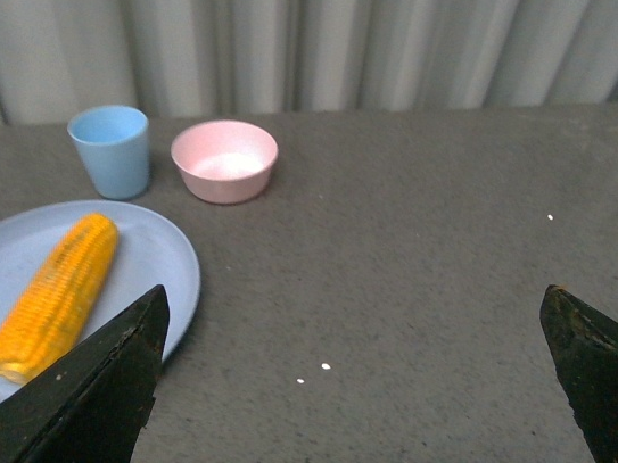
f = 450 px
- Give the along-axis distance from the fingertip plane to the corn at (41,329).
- roughly 15.0 centimeters
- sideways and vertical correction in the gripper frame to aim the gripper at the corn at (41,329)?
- left: 19.7 centimeters, down: 17.0 centimeters
